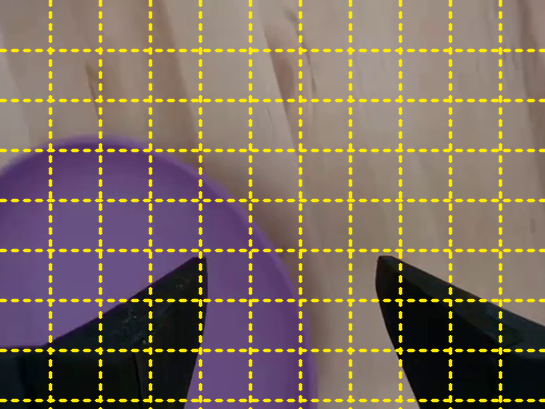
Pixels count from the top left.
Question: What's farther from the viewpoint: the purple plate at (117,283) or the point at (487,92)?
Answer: purple plate at (117,283)

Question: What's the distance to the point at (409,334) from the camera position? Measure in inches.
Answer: 3.5

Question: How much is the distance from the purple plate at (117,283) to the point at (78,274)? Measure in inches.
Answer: 0.9

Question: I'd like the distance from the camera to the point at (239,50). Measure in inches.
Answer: 6.4

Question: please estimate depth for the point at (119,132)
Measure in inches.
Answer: 7.2

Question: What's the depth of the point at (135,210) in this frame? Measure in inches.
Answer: 6.8

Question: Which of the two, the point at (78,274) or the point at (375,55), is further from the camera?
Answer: point at (78,274)

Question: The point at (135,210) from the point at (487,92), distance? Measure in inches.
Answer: 6.1

